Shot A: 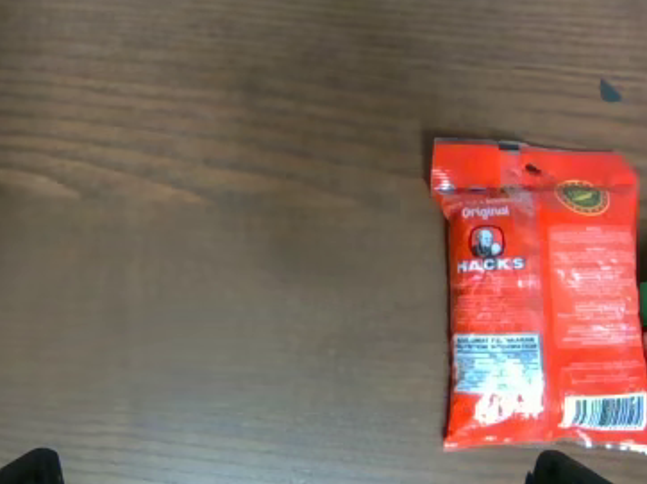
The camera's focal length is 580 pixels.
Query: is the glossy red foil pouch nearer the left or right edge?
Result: Right
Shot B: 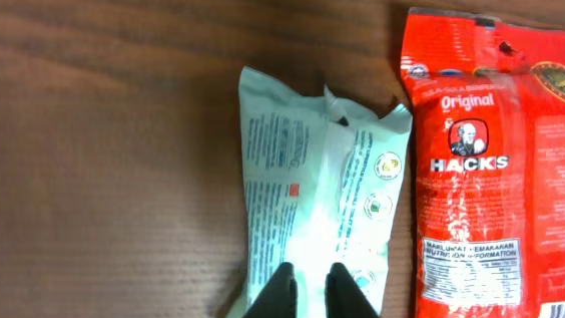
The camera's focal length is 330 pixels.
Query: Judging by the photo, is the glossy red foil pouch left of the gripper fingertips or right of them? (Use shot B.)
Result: Right
